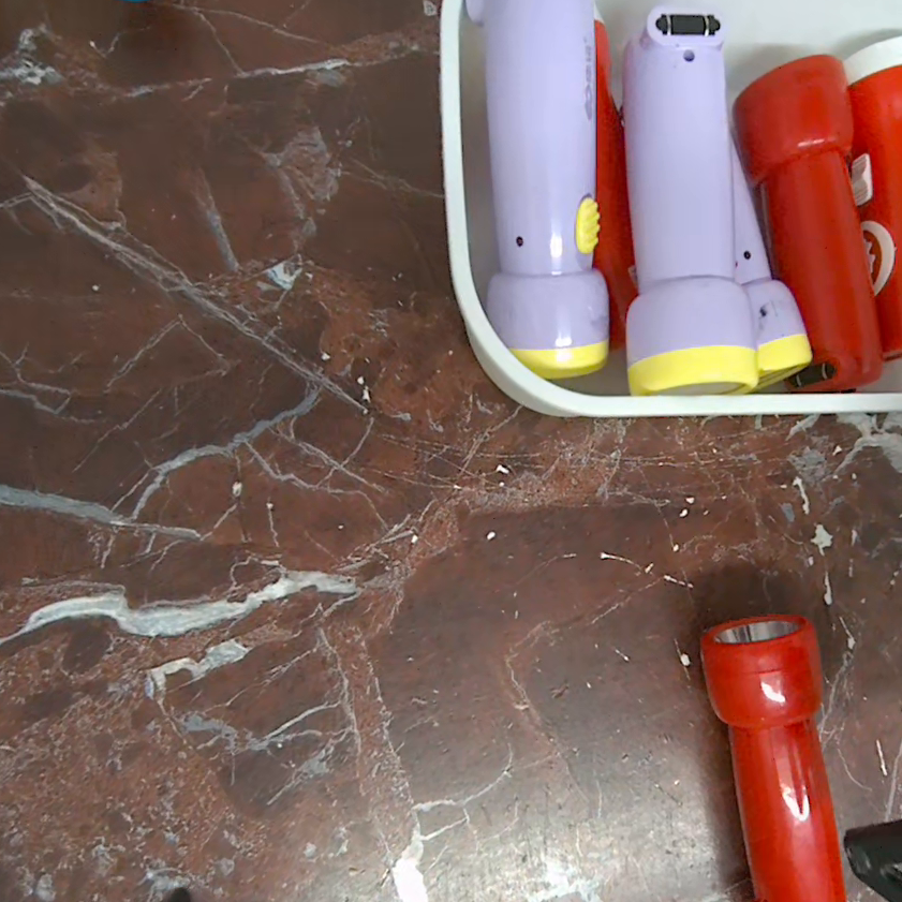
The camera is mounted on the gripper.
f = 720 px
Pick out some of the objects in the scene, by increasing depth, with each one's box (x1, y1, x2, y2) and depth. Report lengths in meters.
purple flashlight: [623, 5, 760, 396]; 0.236 m
red flashlight: [593, 21, 637, 349]; 0.269 m
purple flashlight: [729, 147, 812, 387]; 0.273 m
red flashlight: [735, 56, 883, 391]; 0.284 m

